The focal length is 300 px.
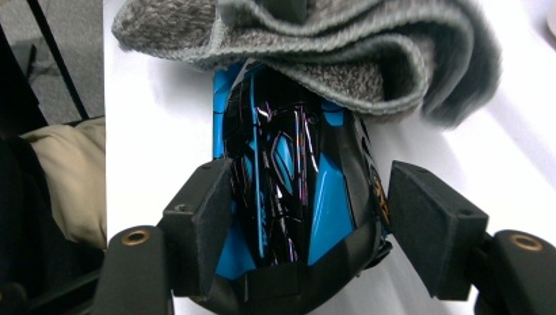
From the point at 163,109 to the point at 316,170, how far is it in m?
0.112

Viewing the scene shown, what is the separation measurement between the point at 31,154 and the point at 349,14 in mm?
283

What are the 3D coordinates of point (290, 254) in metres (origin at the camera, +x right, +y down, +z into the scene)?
(0.004, 0.028, 0.086)

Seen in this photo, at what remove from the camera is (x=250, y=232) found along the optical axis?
92 millimetres

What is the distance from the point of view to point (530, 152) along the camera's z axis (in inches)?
6.45

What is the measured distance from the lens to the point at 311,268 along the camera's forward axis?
8.3 centimetres

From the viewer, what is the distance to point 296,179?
92 millimetres

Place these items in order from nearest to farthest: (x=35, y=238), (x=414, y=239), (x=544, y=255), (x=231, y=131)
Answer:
(x=544, y=255)
(x=414, y=239)
(x=231, y=131)
(x=35, y=238)

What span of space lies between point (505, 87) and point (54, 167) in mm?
348

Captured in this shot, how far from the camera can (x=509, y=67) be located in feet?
0.664

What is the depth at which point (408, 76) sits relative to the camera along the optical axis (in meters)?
0.111

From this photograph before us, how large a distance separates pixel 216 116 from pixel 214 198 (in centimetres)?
5.0

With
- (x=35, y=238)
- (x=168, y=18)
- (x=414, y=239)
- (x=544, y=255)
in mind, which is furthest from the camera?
(x=35, y=238)

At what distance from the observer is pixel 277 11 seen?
0.112 m

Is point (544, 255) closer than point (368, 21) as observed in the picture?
Yes

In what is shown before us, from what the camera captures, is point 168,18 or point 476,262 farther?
point 168,18

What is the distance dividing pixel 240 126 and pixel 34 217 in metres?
0.185

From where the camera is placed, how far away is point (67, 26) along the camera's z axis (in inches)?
49.56

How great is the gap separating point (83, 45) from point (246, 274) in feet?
4.759

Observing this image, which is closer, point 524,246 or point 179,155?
point 524,246

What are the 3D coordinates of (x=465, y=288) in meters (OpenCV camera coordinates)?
(0.045, 0.031, 0.069)

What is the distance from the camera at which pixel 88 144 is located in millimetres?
264

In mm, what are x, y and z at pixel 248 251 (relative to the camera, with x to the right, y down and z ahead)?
(-9, 29, 90)
